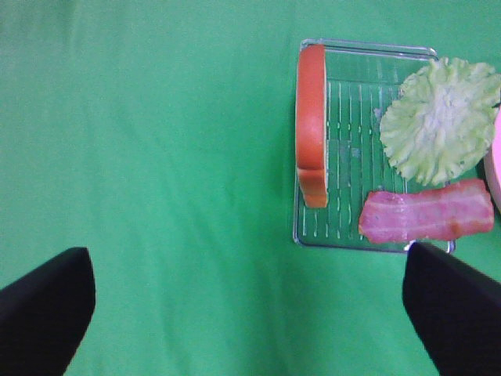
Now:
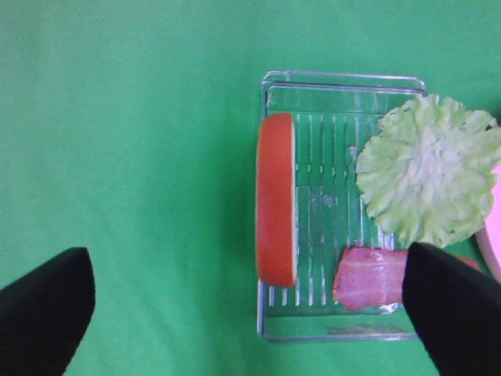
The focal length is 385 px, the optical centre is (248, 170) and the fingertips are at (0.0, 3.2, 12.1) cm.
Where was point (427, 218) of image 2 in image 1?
[441, 158]
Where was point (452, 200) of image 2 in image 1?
[461, 137]
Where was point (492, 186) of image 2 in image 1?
[494, 118]
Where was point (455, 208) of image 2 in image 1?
[463, 143]
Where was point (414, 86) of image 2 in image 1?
[427, 53]
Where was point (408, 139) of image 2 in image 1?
[424, 98]
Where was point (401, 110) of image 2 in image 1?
[417, 75]
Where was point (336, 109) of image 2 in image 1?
[362, 78]
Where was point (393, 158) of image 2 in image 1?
[411, 116]
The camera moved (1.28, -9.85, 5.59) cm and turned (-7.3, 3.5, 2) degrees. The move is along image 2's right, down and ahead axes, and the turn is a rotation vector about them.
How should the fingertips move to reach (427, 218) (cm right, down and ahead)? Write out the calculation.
In image 1: (441, 158)
Lens distortion: small
Corrected for the turn = (441, 158) rotated by (7.3, -3.5, -2) degrees = (413, 103)
Parallax in y = 103 − 218 = -115 px
Pixels from centre = 103 − 170 = -67 px
Depth = (focal length × move down − pixels from centre × move ahead) ÷ parallax = (385 × (-9.85) − (-67) × 5.59) ÷ (-115) = (-3792.25 − (-374.53)) ÷ (-115) = -3417.72 ÷ (-115) = 29.7 cm
Right of the camera ≈ 13.6 cm
Down from the camera ≈ 3.7 cm
Offset = (right, down, depth) − fingertips = (13.6, 3.7, 29.7) − (0.0, 3.2, 12.1) = (13.6, 0.5, 17.6) cm
Between the fingers? no
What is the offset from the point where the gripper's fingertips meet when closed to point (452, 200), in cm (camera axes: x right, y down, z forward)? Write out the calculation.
In image 1: (461, 137)
Lens distortion: small
Corrected for the turn = (461, 137) rotated by (7.3, -3.5, -2) degrees = (433, 82)
Parallax in y = 82 − 200 = -118 px
Pixels from centre = 82 − 170 = -88 px
Depth = (focal length × move down − pixels from centre × move ahead) ÷ parallax = (385 × (-9.85) − (-88) × 5.59) ÷ (-118) = (-3792.25 − (-491.92)) ÷ (-118) = -3300.33 ÷ (-118) = 28.0 cm
Right of the camera ≈ 14.6 cm
Down from the camera ≈ 2.1 cm
Offset = (right, down, depth) − fingertips = (14.6, 2.1, 28.0) − (0.0, 3.2, 12.1) = (14.6, -1.1, 15.9) cm
Between the fingers? no
